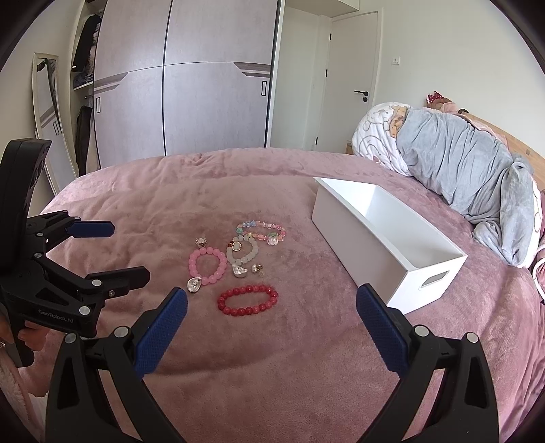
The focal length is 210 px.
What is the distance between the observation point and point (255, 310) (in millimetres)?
254

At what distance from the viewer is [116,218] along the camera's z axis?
14.02 inches

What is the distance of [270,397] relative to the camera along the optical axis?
0.511 feet

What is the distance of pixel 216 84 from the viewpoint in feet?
4.52

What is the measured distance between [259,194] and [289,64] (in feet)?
7.60

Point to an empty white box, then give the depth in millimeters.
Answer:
(385, 245), 226 millimeters

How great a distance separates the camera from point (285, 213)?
0.45 m

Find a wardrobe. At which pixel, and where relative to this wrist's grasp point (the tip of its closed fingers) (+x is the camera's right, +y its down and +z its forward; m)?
[184,102], offset (-0.712, -1.041, 1.243)

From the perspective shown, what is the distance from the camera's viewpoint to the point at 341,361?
0.632ft

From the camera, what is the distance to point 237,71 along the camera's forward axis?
1.37m

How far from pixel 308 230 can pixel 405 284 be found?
0.24 meters

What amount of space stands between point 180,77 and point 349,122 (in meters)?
1.73

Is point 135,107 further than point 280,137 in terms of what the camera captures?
No

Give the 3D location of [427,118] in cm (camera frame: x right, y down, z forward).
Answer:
(74.8, -52.4, 69.8)

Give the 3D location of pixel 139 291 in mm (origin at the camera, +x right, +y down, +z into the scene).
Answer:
(-192, 94, 250)

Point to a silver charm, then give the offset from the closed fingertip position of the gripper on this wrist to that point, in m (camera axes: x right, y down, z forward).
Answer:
(194, 284), offset (-0.113, 0.047, 0.149)

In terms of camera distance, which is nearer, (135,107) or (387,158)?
(387,158)

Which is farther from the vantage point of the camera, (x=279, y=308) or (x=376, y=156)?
(x=376, y=156)

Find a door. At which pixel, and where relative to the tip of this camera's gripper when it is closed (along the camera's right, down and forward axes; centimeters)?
(354, 78), offset (87.7, -160.7, 155.9)

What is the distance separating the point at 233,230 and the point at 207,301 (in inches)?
6.41

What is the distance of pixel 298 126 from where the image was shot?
2466 mm
